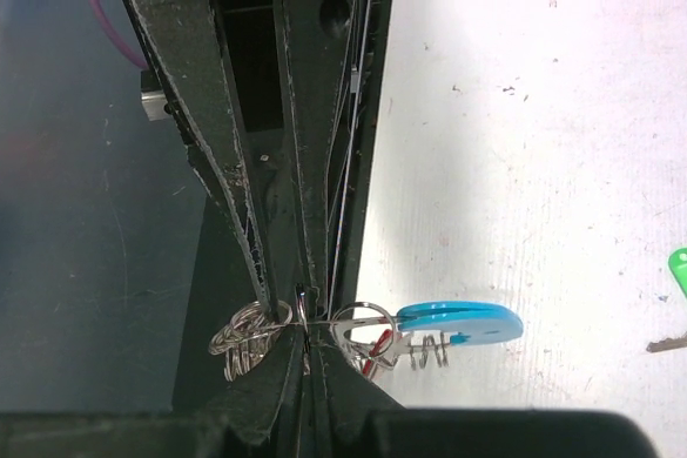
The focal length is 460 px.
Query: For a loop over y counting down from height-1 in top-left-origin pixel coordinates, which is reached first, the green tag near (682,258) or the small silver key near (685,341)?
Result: the small silver key
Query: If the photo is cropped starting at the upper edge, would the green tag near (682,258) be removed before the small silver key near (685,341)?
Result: yes
